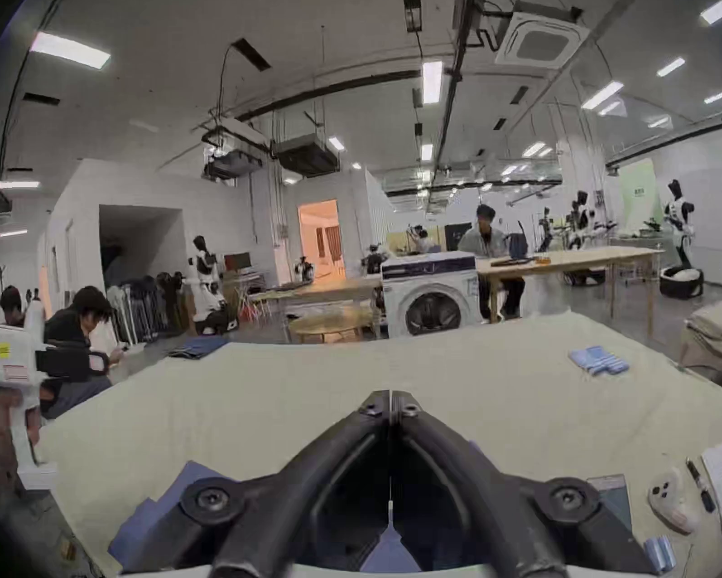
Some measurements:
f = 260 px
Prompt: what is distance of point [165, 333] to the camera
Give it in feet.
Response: 13.2 feet from the camera.

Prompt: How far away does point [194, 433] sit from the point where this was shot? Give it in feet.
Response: I'd estimate 1.7 feet.

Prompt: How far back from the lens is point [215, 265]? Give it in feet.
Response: Around 12.7 feet.

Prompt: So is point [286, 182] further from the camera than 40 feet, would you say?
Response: no

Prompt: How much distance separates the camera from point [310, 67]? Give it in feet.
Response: Maybe 14.1 feet.

